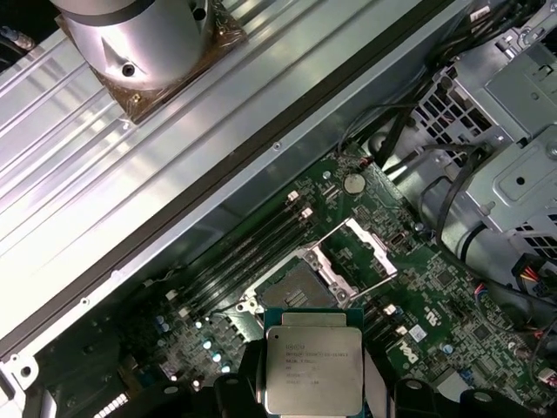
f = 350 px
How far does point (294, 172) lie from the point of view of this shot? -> approx. 32.6 cm
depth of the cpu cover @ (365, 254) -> approx. 33.0 cm
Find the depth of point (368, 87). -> approx. 20.7 cm
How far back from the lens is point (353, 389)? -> approx. 14.6 cm
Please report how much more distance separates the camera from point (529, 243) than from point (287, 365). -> approx. 17.6 cm
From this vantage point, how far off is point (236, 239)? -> approx. 33.6 cm
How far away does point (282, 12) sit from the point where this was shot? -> approx. 37.4 cm
